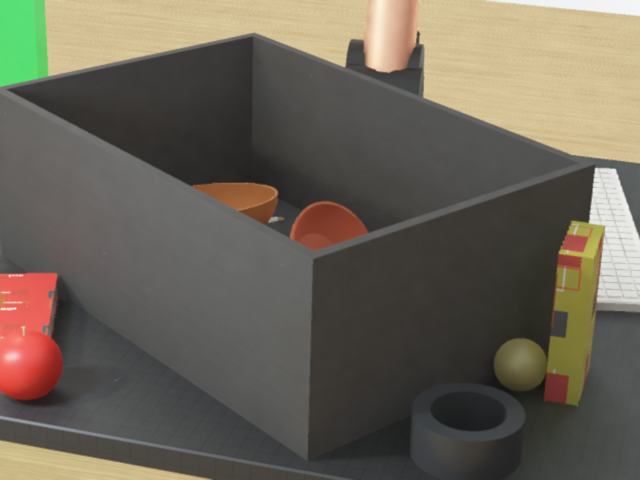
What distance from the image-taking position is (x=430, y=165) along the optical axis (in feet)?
5.978

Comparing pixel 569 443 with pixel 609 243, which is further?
pixel 609 243

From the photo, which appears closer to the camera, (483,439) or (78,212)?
(483,439)

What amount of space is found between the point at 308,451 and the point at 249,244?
212 millimetres

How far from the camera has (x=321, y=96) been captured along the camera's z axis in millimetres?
1950

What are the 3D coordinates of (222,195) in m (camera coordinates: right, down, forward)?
(-0.125, -0.057, 1.942)

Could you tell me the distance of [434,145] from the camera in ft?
5.931

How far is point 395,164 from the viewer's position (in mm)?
1872

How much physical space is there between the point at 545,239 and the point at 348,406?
29.6 centimetres

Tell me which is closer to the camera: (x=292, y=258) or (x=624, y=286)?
(x=292, y=258)

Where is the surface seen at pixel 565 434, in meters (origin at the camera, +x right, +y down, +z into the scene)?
(0.251, 0.199, 1.545)

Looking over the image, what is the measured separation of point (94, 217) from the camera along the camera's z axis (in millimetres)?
1694

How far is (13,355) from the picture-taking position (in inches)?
60.74

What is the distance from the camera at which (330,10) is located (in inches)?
237.35

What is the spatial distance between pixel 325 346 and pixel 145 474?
1611mm

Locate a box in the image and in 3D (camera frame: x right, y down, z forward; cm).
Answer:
(574, 312), at (26.2, 7.5, 155.5)

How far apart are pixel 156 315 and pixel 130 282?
54 mm

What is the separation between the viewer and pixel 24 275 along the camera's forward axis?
5.834ft
